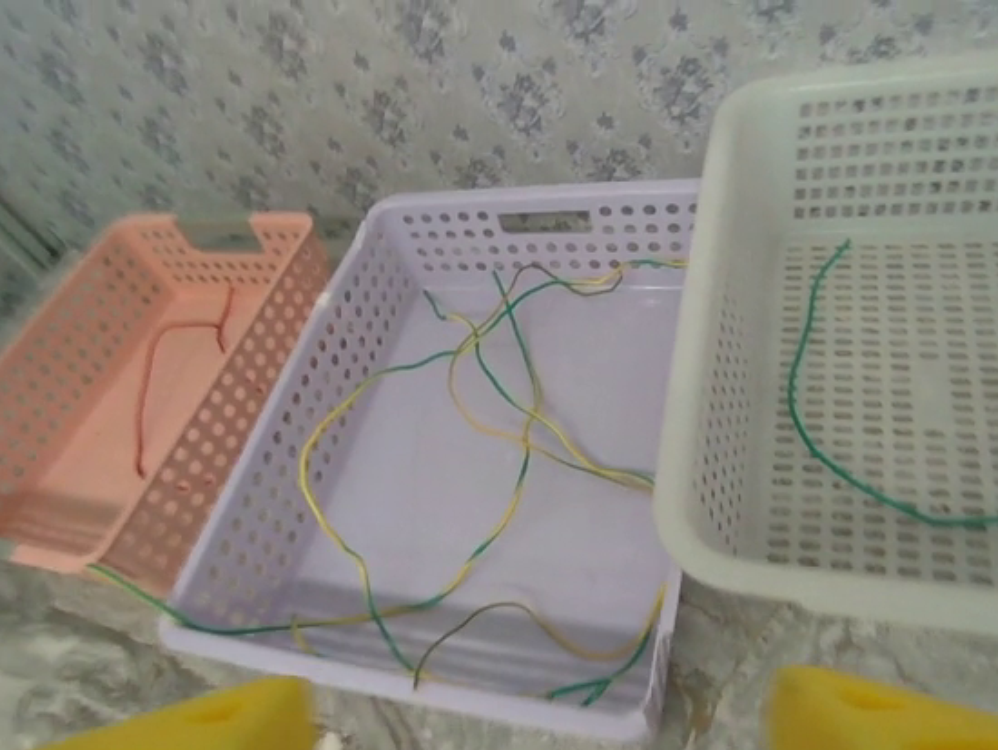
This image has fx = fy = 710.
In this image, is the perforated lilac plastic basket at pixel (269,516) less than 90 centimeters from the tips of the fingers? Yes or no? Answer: Yes
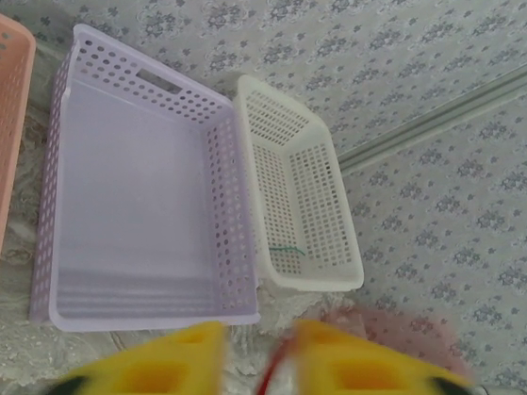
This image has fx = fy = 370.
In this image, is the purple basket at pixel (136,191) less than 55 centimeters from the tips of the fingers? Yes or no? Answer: Yes
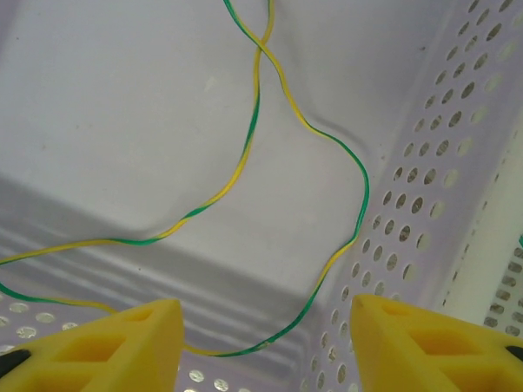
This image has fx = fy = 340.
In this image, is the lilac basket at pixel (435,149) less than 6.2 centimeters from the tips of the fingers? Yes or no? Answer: No
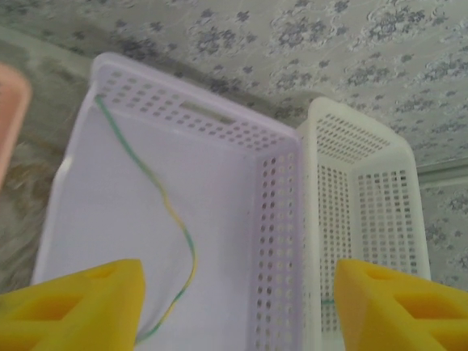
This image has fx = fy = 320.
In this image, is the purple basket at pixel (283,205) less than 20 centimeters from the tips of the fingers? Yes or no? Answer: No
